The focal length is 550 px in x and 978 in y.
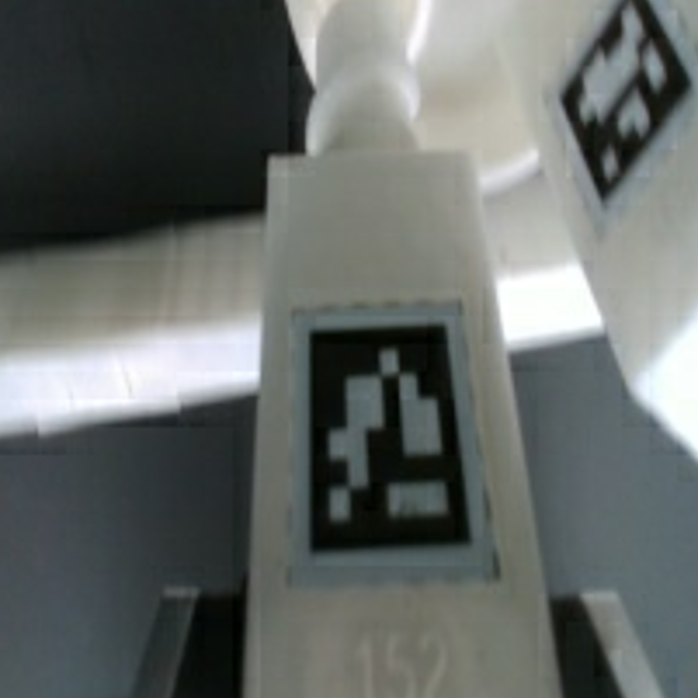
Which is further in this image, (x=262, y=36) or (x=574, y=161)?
(x=262, y=36)

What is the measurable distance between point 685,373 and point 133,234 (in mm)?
172

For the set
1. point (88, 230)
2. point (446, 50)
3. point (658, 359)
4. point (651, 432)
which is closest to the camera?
point (658, 359)

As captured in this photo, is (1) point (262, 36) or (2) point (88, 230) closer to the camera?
(1) point (262, 36)

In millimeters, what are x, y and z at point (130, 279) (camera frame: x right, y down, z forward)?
(-76, -14, 190)

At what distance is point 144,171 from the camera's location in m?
0.187

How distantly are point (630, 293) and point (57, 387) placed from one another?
17.1 centimetres

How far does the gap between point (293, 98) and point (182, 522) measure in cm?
15.2

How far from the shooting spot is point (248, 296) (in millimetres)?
182

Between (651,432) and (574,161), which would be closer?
(574,161)

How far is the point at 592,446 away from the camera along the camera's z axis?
27.2 cm

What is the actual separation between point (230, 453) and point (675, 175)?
19.8 centimetres

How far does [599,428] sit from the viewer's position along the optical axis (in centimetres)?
26.6

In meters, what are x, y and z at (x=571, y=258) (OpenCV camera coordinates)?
(0.072, -0.017, 0.179)

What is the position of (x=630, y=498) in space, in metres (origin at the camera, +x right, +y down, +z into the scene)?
(0.150, 0.045, 0.294)

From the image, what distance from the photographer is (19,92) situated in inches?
6.74

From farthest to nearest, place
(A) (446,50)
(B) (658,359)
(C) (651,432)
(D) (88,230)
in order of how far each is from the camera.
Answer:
(C) (651,432) → (D) (88,230) → (A) (446,50) → (B) (658,359)

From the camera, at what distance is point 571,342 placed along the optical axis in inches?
9.35

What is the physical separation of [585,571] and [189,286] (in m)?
0.253

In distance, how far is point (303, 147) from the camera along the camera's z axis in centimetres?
18.8

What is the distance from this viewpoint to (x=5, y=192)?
7.35 inches

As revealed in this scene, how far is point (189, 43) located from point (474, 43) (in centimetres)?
8.7

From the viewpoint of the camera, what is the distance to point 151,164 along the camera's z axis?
18.6 cm
